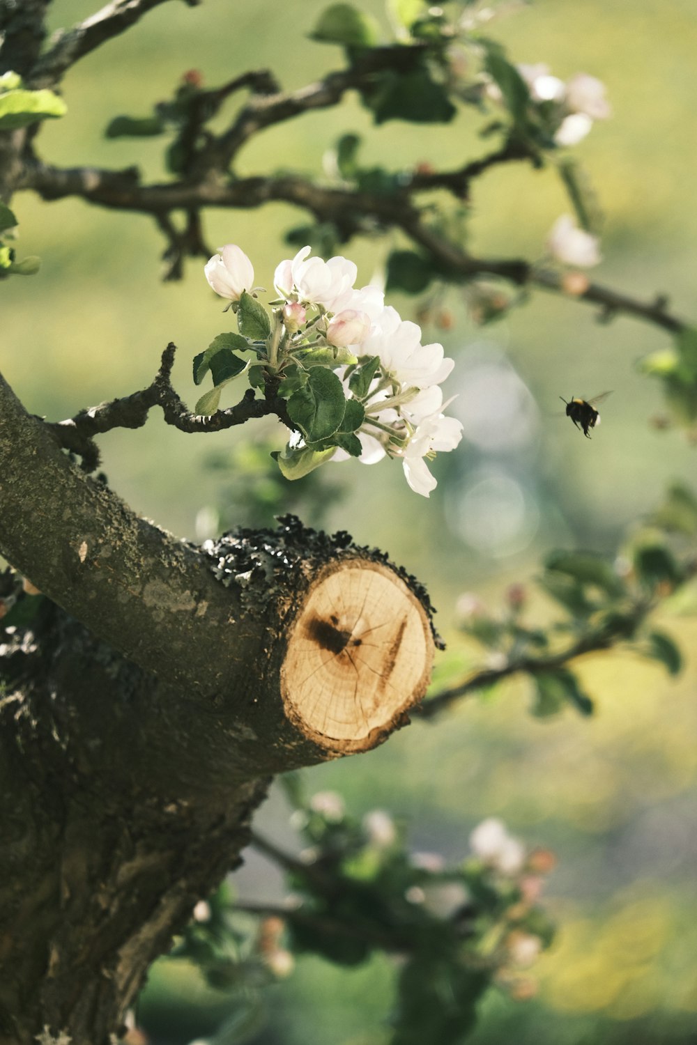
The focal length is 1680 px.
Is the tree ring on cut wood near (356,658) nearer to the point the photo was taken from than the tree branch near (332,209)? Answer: yes
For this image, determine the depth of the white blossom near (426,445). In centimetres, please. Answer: 69.1 centimetres
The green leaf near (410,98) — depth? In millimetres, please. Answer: 1053 millimetres
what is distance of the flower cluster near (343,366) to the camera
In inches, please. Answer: 27.3 inches
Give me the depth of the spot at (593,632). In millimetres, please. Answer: 1158 millimetres
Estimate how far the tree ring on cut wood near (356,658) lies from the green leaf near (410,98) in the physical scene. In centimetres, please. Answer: 46.6 centimetres
